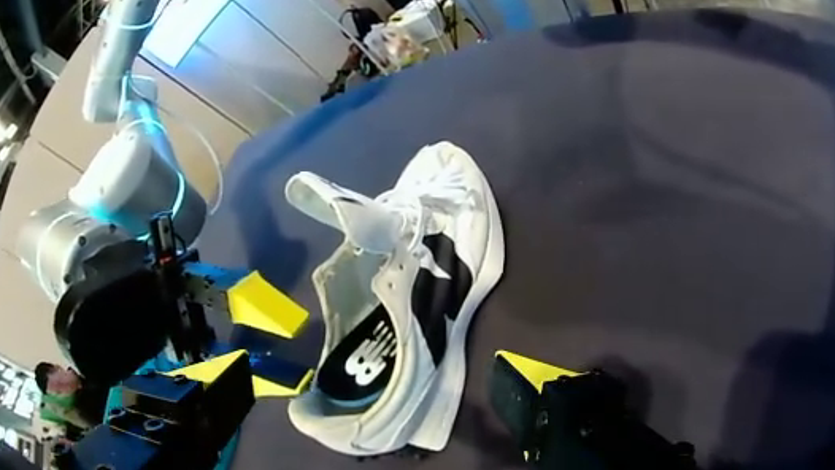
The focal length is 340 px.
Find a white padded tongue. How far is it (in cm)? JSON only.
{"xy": [367, 223], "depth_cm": 19.4}
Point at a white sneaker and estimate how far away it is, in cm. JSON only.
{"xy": [410, 277], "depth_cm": 21.9}
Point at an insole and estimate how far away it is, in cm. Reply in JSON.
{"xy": [353, 377], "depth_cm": 21.7}
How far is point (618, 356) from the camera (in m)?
0.177
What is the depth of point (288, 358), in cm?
40.0
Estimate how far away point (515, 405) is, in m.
0.078
